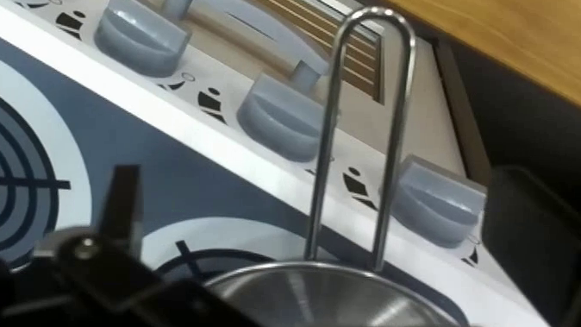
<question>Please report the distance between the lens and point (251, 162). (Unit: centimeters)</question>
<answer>21.9 centimeters</answer>
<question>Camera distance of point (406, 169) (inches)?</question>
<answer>10.4 inches</answer>
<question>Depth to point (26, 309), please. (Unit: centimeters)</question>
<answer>10.7 centimeters</answer>
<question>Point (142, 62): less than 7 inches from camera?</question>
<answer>Nope</answer>
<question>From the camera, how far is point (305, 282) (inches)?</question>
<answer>8.1 inches</answer>
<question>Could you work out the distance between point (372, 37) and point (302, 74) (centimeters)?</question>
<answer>24.5 centimeters</answer>
